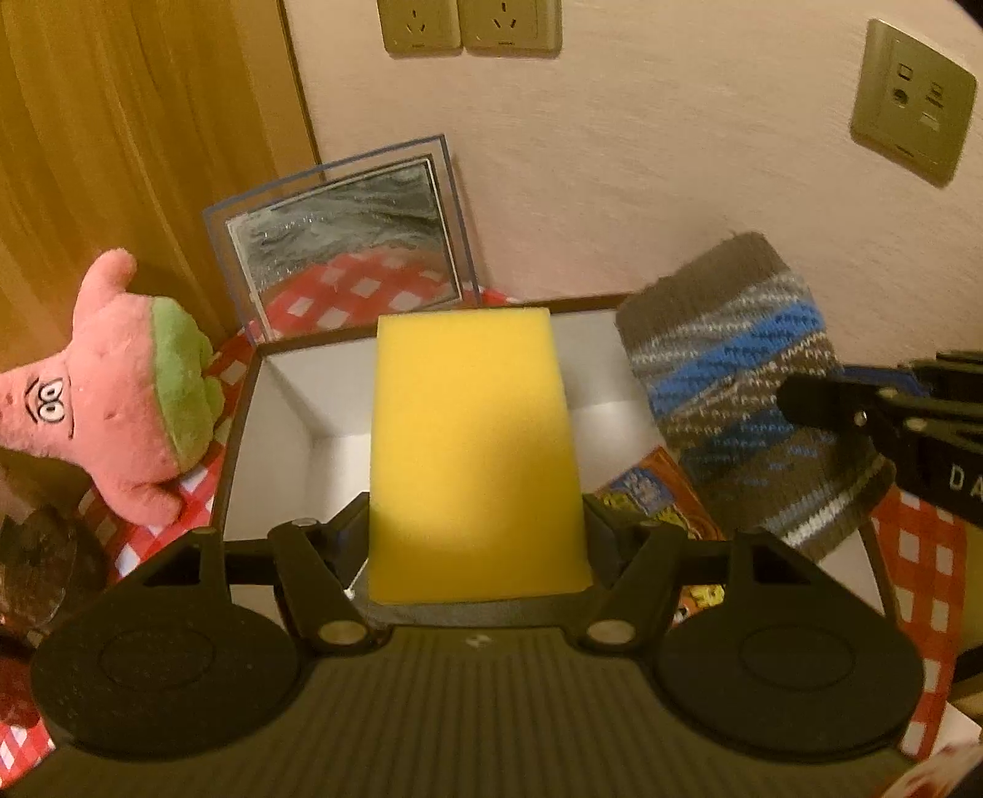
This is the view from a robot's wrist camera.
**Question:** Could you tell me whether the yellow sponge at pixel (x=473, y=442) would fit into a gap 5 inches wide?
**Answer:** yes

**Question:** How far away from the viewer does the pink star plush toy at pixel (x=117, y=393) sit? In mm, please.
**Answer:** Roughly 260 millimeters from the viewpoint.

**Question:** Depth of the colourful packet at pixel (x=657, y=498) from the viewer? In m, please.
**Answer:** That's 0.304 meters.

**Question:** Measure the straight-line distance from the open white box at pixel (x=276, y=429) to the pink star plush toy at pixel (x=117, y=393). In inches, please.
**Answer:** It's about 5.3 inches.

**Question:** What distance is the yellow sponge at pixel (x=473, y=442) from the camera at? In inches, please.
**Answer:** Somewhere near 5.6 inches.

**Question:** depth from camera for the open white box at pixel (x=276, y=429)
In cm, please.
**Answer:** It's about 29.3 centimeters away.

